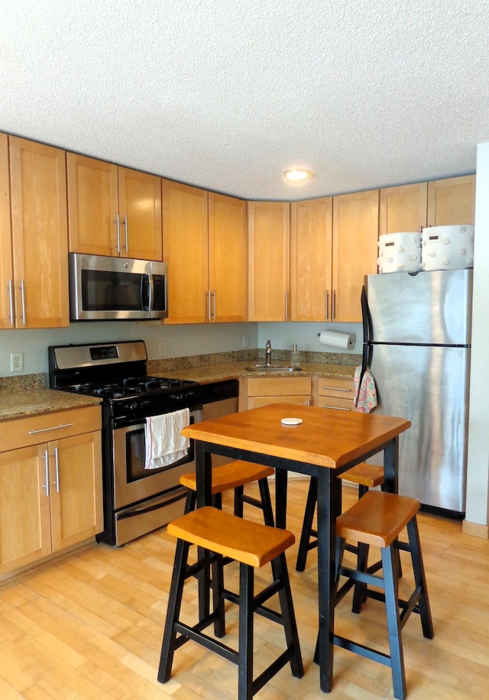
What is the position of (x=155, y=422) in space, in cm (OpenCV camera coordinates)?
(-54, 44, 293)

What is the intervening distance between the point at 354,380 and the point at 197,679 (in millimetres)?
2223

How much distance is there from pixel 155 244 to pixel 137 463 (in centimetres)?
152

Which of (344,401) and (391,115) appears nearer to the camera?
(391,115)

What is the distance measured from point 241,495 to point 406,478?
1.43m

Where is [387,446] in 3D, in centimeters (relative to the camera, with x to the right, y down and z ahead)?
(62, 42, 212)

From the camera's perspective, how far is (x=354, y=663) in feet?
6.25

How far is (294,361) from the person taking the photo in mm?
4523

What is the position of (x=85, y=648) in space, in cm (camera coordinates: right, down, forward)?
(-65, 123, 199)

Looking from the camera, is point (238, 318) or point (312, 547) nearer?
point (312, 547)

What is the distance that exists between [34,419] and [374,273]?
2.67 meters

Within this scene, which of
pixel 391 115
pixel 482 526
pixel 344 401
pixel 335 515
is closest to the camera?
pixel 335 515

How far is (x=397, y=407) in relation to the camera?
3.35 meters

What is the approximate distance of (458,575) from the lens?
2.55 metres

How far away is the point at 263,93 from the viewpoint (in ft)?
7.04

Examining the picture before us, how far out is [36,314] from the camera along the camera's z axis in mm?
2756

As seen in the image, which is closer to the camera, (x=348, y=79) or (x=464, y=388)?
(x=348, y=79)

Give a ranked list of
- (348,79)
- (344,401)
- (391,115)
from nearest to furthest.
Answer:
(348,79) < (391,115) < (344,401)

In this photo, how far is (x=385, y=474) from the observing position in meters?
2.20

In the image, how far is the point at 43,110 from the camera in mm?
2316

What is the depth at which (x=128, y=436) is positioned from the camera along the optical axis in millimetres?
2842

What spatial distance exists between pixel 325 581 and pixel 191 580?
3.49ft

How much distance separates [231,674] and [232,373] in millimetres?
2260
